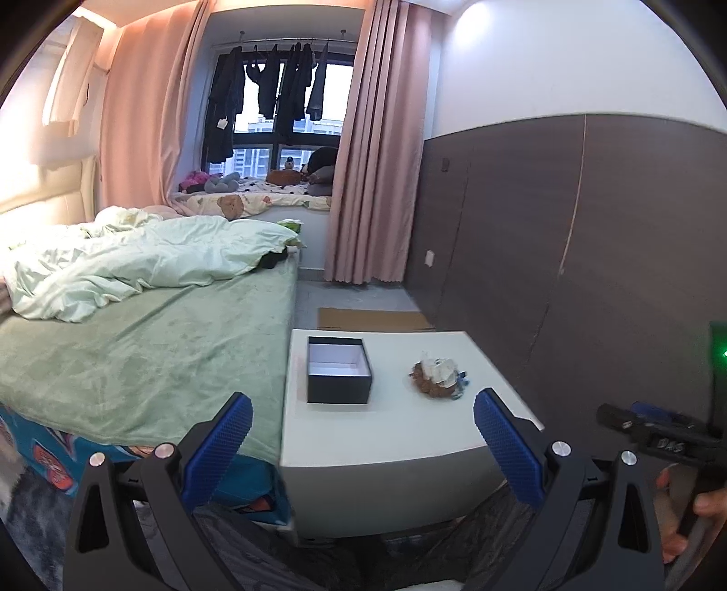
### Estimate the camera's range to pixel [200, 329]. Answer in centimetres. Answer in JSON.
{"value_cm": 57.6}

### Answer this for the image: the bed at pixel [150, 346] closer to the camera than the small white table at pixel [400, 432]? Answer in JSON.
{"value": false}

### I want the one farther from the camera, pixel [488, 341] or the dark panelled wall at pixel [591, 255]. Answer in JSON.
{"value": "pixel [488, 341]"}

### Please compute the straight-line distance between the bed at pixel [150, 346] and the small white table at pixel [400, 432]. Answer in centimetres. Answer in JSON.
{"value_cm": 54.0}

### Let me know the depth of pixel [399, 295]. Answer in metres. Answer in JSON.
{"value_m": 2.108}

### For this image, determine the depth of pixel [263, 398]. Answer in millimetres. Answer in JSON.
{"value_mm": 431}

